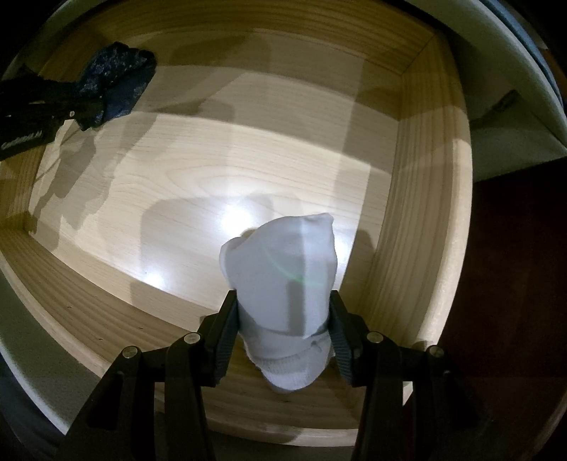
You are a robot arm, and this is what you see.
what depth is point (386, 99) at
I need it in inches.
5.6 inches
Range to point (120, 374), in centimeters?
4.8 centimeters
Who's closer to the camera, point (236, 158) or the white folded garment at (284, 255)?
the white folded garment at (284, 255)
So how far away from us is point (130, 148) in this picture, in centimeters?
13.8 centimeters
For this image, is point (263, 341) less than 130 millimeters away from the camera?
yes
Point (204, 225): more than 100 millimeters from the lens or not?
yes
